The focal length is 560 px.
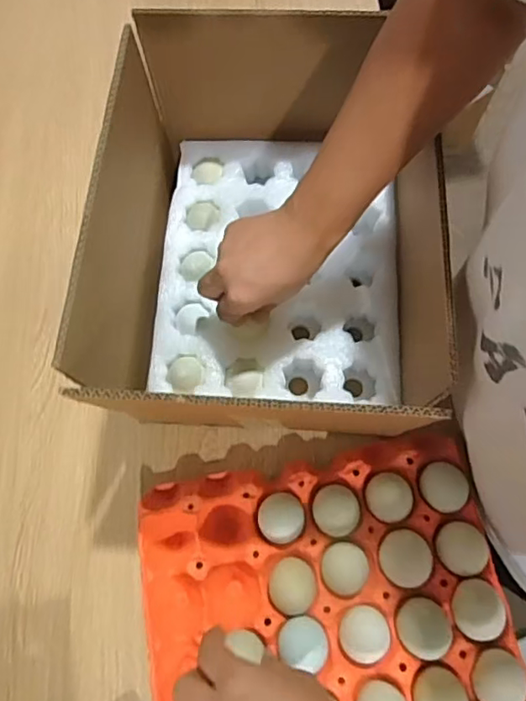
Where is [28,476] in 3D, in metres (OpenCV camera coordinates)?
(-0.221, 0.110, 0.561)

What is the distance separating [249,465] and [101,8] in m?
0.643

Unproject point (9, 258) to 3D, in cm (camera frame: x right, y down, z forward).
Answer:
(-28.1, -11.0, 62.1)

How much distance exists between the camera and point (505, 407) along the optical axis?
1.138ft

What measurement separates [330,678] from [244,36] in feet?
1.699

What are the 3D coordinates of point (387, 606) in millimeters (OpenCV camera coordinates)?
(100, 196, 486)

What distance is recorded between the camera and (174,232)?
53.9 cm

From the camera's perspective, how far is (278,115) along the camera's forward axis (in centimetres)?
52.0

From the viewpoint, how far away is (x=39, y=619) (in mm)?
531

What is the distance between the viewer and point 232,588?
52.5 cm

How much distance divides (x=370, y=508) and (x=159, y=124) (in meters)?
0.400

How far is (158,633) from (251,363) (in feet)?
0.743

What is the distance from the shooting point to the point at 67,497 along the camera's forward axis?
0.557 meters

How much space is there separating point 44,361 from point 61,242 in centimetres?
14.4

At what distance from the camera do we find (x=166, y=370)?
0.516 metres

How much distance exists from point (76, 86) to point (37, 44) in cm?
8.9

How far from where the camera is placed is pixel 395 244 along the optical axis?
516 mm

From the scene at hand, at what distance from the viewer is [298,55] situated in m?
0.456
